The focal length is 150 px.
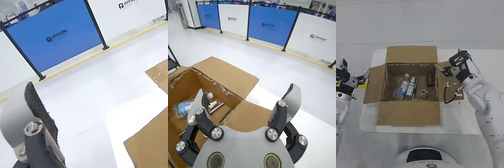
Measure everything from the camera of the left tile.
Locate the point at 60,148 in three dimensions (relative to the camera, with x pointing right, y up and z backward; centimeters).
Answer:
(-21.9, -61.4, -145.8)

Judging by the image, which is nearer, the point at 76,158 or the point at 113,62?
the point at 76,158

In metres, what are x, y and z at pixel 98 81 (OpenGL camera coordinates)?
(0.210, 0.043, -2.065)

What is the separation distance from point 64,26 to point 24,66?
108.3 centimetres

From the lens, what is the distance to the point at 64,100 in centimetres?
208.7

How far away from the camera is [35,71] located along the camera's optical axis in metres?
3.052

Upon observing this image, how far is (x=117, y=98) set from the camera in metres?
1.595

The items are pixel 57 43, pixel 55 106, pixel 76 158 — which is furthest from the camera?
pixel 57 43

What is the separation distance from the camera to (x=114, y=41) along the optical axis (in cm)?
287.2

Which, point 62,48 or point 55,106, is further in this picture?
point 62,48

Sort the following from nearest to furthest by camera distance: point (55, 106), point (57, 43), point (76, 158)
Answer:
point (76, 158) → point (55, 106) → point (57, 43)

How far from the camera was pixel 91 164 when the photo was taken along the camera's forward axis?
3.810ft

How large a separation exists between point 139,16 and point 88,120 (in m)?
2.222

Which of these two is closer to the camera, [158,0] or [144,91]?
[144,91]

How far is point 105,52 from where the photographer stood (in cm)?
272.7

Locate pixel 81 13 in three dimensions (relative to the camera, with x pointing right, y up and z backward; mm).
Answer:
(-43, 1225, -2611)

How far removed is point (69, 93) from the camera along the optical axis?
7.127 ft

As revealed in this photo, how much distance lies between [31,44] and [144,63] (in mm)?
2027

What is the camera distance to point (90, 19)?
8.696 feet

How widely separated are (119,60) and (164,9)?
150.0 centimetres

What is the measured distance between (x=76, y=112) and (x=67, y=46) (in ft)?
5.016

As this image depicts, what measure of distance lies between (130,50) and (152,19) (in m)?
0.960

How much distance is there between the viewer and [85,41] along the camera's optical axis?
2832 mm
